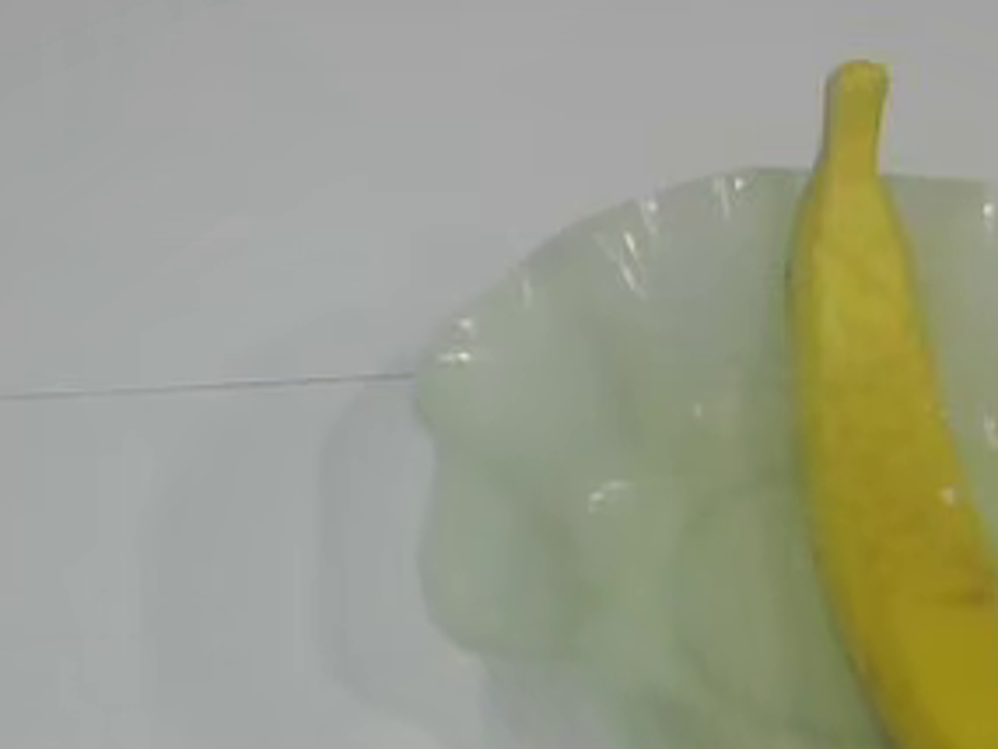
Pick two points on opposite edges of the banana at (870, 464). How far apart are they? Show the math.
Real size ≈ 4.1 cm
Endpoints: (802, 482), (958, 441)
Apparent size = √((958 − 802)² + (482 − 441)²) = 161 px
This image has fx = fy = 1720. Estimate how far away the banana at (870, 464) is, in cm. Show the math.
Depth = focal length × real size / apparent size = 1720 × 4.1 / 161 = 43.8 cm
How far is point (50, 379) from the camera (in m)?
0.48
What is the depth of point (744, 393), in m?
0.47
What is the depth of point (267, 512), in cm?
45.3
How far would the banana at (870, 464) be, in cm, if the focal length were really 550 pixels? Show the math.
Depth = focal length × real size / apparent size = 550 × 4.1 / 161 = 14.0 cm
